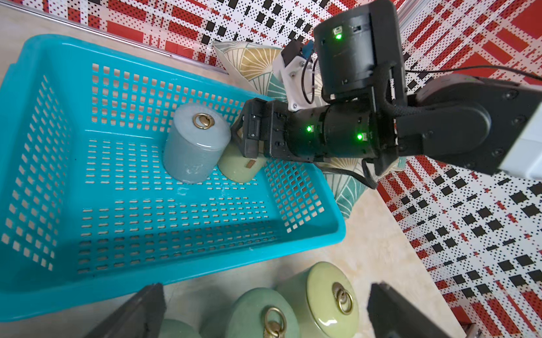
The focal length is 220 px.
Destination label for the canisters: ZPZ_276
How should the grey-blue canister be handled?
Grip it gently around its sides and keep it upright so it doesn't get knocked or dropped.
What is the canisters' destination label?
The canisters' destination label is ZPZ_276.
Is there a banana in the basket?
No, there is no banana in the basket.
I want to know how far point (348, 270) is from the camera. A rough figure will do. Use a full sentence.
Measured from the camera, point (348, 270) is 43 centimeters away.
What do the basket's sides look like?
They are covered in rows of small slot-like holes.
